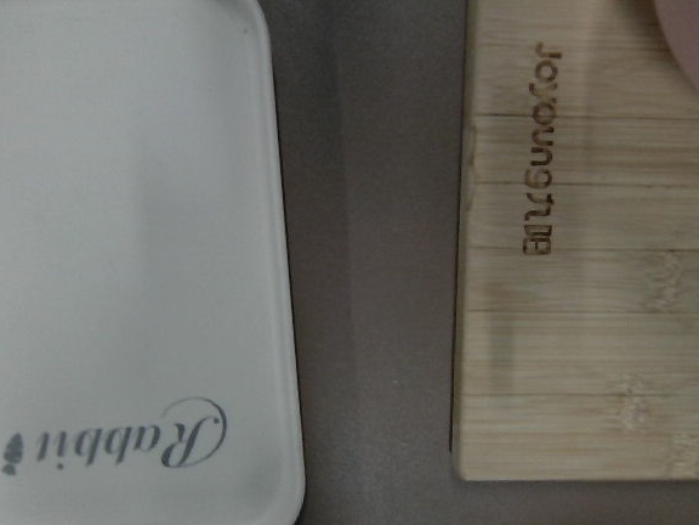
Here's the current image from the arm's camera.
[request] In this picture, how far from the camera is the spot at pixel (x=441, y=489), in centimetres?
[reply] Approximately 22.2 centimetres
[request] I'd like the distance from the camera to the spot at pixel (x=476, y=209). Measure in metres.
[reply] Approximately 0.193 metres
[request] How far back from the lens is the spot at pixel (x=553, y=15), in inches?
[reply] Approximately 7.3 inches
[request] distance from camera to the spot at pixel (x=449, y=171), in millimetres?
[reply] Approximately 208 millimetres
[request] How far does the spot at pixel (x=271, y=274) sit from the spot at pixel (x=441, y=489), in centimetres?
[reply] Approximately 10.9 centimetres
